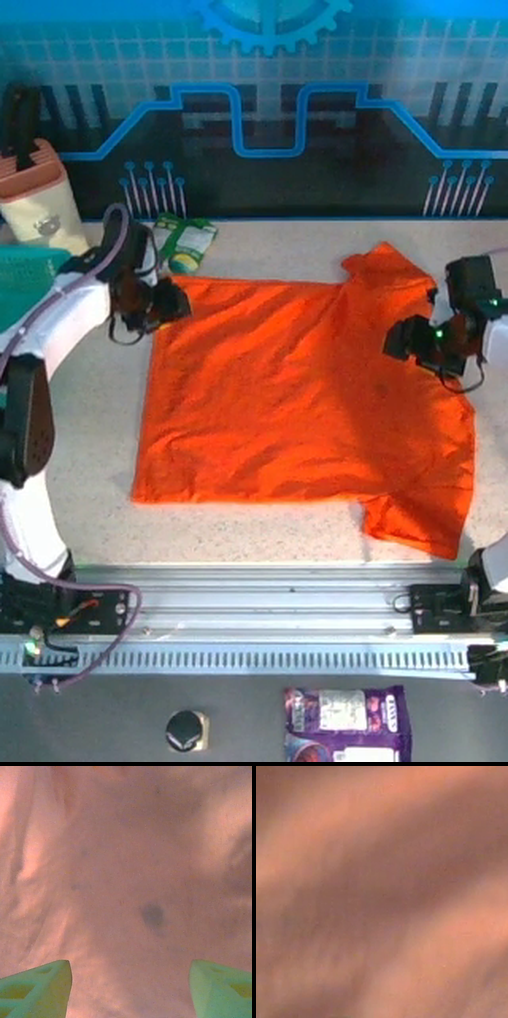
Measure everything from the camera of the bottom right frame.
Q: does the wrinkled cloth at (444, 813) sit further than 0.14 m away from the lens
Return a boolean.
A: True
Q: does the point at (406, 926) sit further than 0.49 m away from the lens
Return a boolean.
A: False
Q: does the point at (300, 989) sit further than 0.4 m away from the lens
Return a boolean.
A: False
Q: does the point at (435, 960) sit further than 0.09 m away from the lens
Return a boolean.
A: True
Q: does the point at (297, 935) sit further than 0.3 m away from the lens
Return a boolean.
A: False
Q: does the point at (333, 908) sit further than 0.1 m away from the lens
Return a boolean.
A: True
